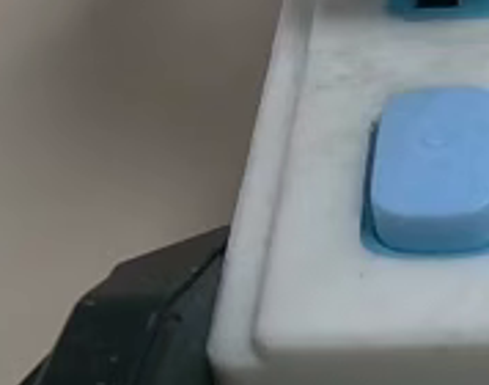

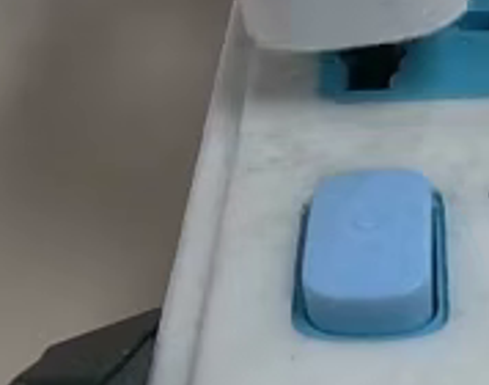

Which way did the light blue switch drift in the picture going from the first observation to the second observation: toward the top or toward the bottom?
toward the bottom

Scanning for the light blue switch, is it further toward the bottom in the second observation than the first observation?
yes

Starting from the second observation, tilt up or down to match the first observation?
down

